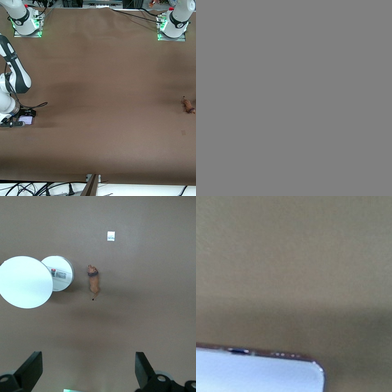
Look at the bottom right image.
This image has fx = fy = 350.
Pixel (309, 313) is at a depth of 16.5 centimetres.
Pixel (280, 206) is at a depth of 16.3 centimetres.
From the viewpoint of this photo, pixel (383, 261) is 16.9 centimetres away.
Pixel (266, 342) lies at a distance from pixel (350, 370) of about 4.2 centimetres.
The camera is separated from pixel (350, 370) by 16.9 centimetres.
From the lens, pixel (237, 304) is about 16.1 centimetres away.
